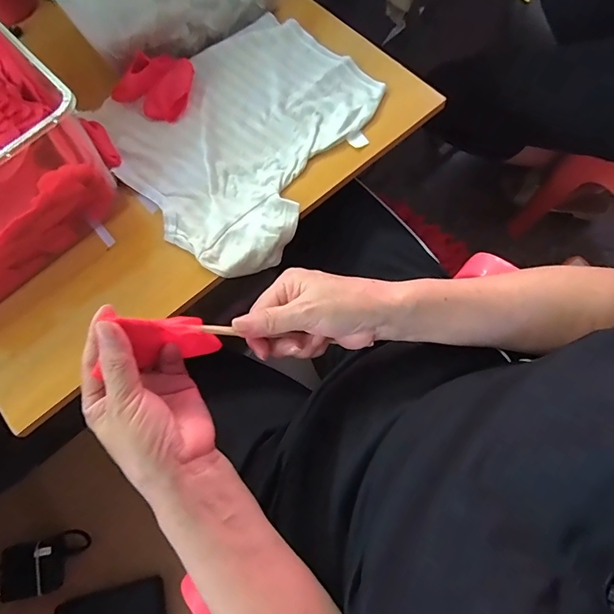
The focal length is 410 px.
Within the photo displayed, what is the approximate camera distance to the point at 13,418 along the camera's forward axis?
0.402m

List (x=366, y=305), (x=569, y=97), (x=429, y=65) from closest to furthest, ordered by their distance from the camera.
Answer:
(x=366, y=305) < (x=569, y=97) < (x=429, y=65)

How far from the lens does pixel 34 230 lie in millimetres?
402

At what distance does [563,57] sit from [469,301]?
58.5 cm

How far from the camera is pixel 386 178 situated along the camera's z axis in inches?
39.17

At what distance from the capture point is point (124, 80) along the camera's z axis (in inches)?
19.24

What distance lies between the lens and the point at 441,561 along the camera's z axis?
196 mm

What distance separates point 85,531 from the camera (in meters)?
0.641

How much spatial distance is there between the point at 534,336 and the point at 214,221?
1.105 ft

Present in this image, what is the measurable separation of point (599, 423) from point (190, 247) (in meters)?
0.385

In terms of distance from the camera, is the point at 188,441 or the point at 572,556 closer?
the point at 572,556

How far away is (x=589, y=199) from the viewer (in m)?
0.919

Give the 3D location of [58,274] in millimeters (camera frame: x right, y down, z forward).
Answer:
(-278, -36, 458)

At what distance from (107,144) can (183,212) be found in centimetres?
12.7

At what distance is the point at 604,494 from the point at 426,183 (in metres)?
0.932

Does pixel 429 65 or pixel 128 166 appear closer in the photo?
pixel 128 166

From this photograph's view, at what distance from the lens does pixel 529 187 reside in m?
0.992

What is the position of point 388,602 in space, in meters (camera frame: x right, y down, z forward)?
(0.042, 0.153, 0.211)

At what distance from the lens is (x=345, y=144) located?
482 millimetres

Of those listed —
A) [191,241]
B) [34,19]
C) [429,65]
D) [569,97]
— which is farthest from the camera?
[429,65]

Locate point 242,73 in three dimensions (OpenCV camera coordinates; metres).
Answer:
(-0.084, -0.301, 0.528)

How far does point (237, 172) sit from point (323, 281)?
0.742 ft

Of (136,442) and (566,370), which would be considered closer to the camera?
(566,370)
